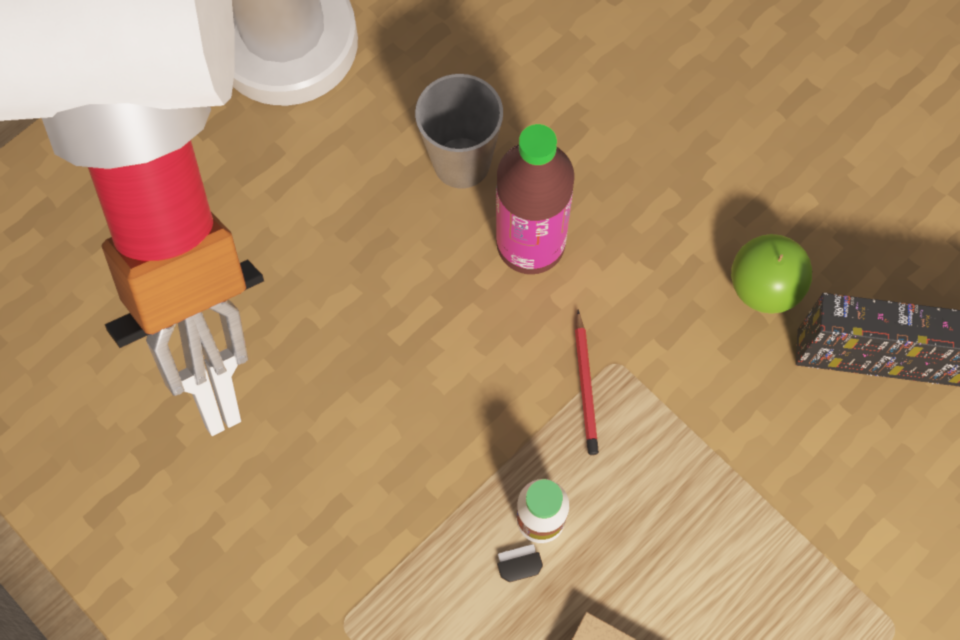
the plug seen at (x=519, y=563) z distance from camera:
1.11 m
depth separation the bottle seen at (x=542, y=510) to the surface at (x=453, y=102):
0.16 m
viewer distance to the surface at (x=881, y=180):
1.24 m
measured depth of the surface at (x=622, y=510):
1.14 m
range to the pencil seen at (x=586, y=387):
1.16 m
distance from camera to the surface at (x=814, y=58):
1.29 m
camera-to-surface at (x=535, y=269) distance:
1.20 m
